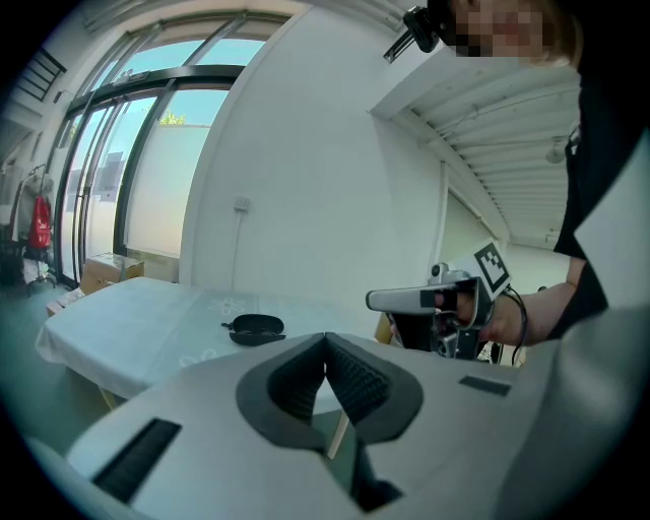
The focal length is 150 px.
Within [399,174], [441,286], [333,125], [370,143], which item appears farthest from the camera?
[399,174]

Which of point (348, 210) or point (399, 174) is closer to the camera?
point (348, 210)

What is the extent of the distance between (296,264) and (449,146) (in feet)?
7.701

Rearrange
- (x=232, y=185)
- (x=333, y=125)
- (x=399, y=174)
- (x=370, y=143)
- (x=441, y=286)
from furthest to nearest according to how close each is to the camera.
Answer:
(x=399, y=174) > (x=370, y=143) > (x=333, y=125) > (x=232, y=185) > (x=441, y=286)

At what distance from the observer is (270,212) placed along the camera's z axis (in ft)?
3.186

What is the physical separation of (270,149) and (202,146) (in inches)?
18.89

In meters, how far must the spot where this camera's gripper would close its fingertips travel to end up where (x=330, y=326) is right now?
0.544

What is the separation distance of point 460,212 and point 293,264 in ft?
9.254

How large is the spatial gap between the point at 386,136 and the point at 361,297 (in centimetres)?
154.2

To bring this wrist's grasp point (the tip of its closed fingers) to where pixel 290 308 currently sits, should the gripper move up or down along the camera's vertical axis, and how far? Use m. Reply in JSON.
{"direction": "down", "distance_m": 0.182}

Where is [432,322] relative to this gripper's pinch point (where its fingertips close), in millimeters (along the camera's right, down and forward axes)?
(122, 25, 49)

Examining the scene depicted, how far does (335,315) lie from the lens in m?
0.717

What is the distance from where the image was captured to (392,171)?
1248mm

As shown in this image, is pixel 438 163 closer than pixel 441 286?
No

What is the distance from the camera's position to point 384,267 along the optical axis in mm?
1342

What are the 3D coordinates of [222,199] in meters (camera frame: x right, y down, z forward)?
(-0.673, -0.390, 0.856)

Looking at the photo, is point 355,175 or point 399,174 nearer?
point 355,175

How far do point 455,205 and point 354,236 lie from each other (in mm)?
2127

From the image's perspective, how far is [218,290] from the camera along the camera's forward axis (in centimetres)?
69.2

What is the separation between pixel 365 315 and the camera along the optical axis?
134.8 centimetres

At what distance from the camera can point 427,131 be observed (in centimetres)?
123.1

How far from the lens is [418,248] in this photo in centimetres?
148.2

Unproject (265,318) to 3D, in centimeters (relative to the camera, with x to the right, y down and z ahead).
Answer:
(-21.1, 20.8, 49.7)

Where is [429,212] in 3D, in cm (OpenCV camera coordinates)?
(115.1, -51.8, 148.7)

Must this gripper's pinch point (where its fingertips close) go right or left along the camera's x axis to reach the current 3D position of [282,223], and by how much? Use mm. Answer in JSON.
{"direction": "left", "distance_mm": 301}

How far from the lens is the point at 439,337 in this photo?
151 mm

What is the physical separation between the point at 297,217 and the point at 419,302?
992 millimetres
